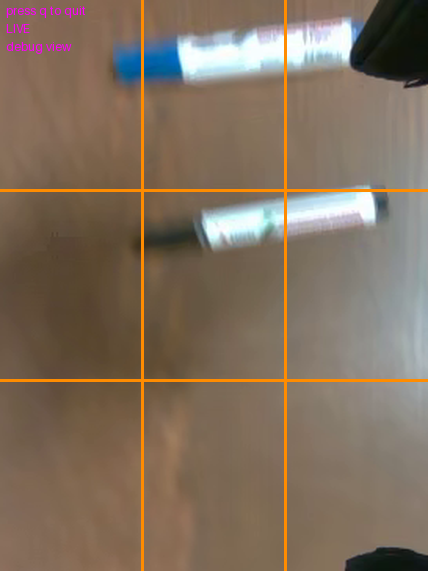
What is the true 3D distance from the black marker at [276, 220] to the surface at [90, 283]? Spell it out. Twelve centimetres.
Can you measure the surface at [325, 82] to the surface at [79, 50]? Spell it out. Fifteen centimetres.
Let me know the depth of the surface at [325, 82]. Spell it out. Thirty centimetres.
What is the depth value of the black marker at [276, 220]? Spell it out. Twenty-nine centimetres.
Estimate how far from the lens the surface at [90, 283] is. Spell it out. Thirty-one centimetres.
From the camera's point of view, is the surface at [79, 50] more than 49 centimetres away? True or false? False.
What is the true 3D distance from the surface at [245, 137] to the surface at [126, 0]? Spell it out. Eleven centimetres.
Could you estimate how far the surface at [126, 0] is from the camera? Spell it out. Thirty-one centimetres.
